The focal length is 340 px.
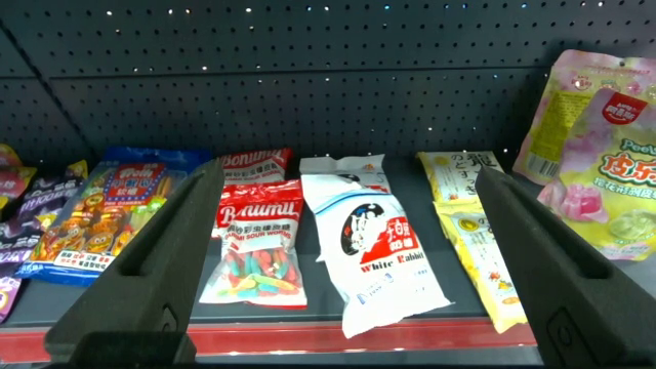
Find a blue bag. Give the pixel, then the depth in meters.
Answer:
(103, 209), 0.463 meters

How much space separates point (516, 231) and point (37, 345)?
518 mm

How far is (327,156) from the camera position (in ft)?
1.943

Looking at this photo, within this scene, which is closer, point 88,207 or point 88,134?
point 88,207

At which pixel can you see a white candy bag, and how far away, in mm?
(379, 246), 414 mm

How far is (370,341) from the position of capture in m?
0.407

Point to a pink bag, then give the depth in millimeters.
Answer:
(601, 144), 406 millimeters

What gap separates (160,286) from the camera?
0.076m

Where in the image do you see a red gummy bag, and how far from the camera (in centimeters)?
(256,246), 43.4 centimeters

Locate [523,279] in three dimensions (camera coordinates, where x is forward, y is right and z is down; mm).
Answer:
(97, 57, 26)

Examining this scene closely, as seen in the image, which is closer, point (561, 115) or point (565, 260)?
point (565, 260)

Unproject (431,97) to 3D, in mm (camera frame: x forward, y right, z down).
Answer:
(514, 162, -142)

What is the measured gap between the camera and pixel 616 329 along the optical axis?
67mm

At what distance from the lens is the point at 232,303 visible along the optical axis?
405 mm

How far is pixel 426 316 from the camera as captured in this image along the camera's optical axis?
0.399 meters

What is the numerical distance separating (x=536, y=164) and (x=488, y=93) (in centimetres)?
14.4

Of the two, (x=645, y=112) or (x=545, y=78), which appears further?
(x=545, y=78)

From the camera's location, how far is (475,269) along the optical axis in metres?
0.427

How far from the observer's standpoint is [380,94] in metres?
0.510

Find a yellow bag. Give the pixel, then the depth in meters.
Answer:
(477, 236), 0.454 meters

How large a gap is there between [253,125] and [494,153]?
1.390 ft

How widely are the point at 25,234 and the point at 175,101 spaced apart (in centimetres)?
28.2
